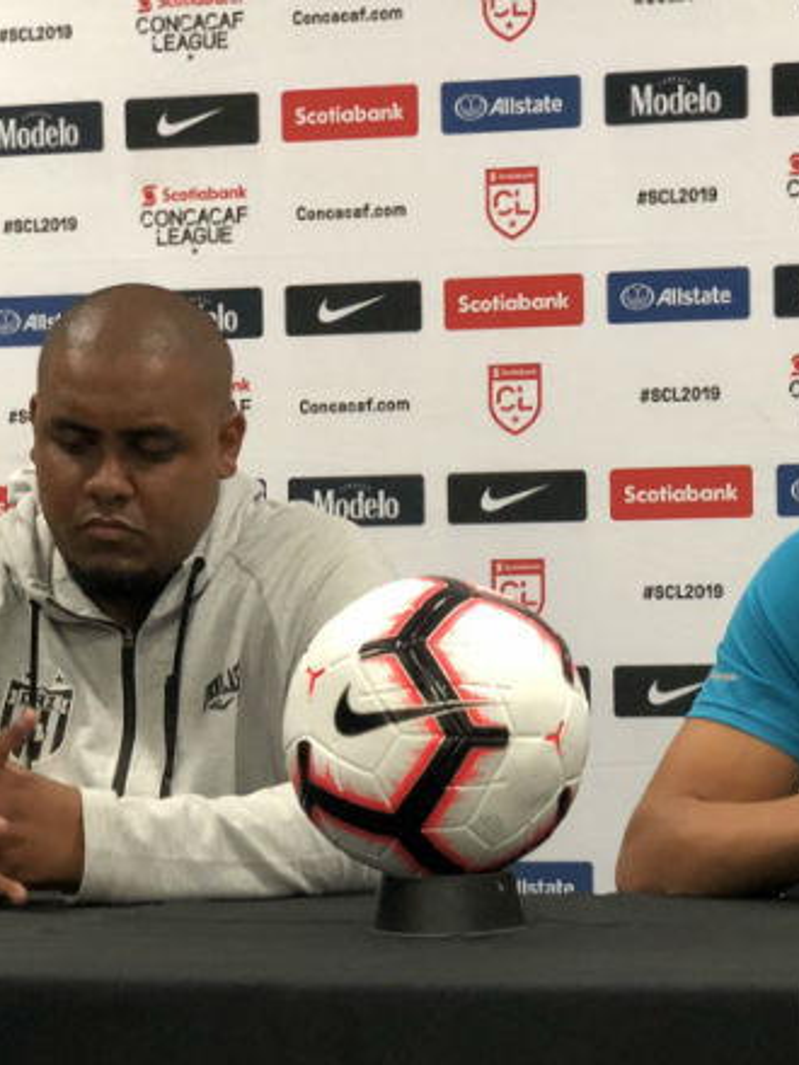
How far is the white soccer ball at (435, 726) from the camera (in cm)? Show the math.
Endpoints: (282, 726), (589, 726)
Physical size ≈ 22.3 cm
Size in the image = 589 - 282 = 307 px
Focal length ≈ 1880 px
Distance = focal length * physical size / size in the image = 1880 * 22.3 / 307 = 136.6 cm
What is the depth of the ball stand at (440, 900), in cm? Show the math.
Endpoints: (376, 909), (521, 901)
Physical size ≈ 10.9 cm
Size in the image = sqrt((521 - 376)^2 + (909 - 901)^2) = 145 px
Distance = focal length * physical size / size in the image = 1880 * 10.9 / 145 = 141.3 cm
